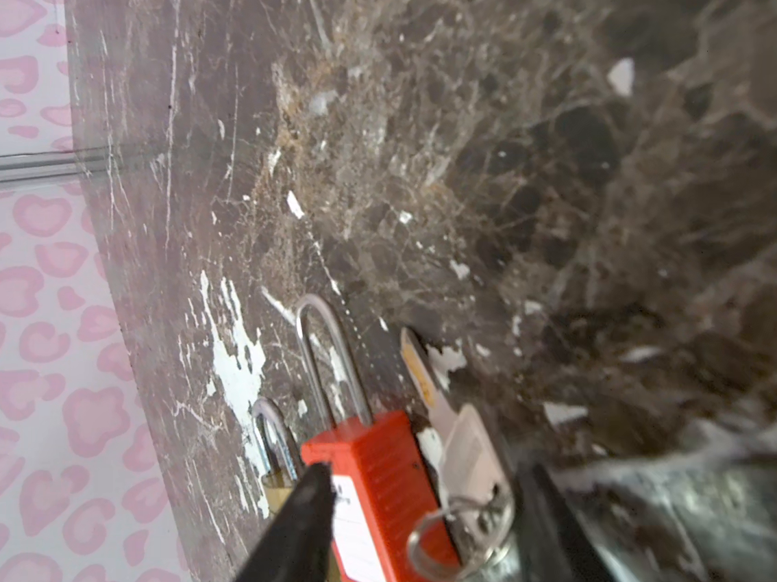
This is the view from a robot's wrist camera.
(1) How much should the hand move up or down, in its own frame, to line up with the shackle near column 310, row 302, in centimetres? Just the number. Positive means down.
Solution: -0.3
(2) In which lateral direction, left or right, does the shackle near column 310, row 302 sit relative to the gripper?
Solution: left
(3) How far does the arm still need to advance before the fingertips are even with the shackle near column 310, row 302, in centimetres? Just the number.
Solution: 5.7
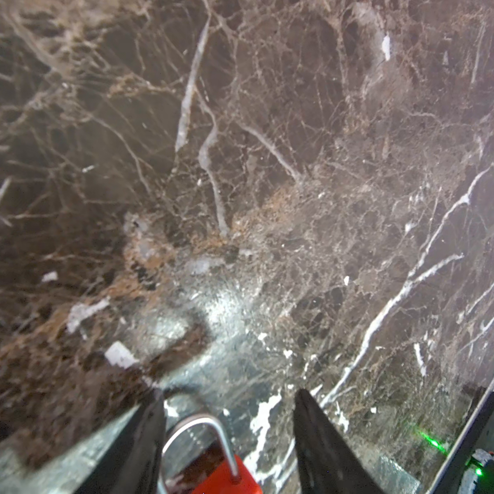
(4) How much should the hand move up or down, in its own frame, to line up with the red padlock, in centimetres? Just the number. Use signs: + is down.
Solution: 5.0
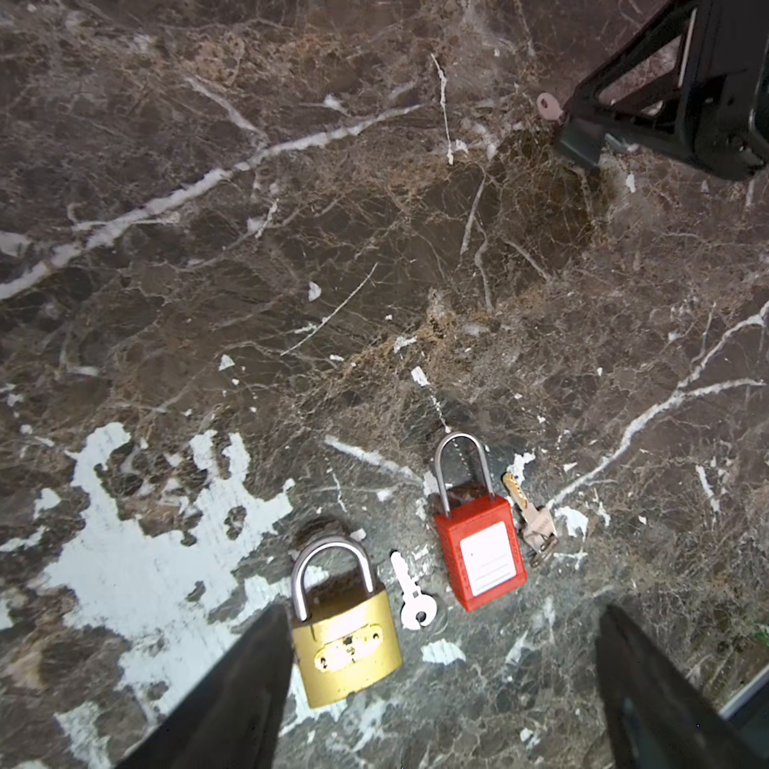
(5) How much should the hand move up or down, in its own frame, to line up with the brass padlock near column 347, row 647, in centimetres? Just the number. Use signs: + is down.
Solution: 11.1
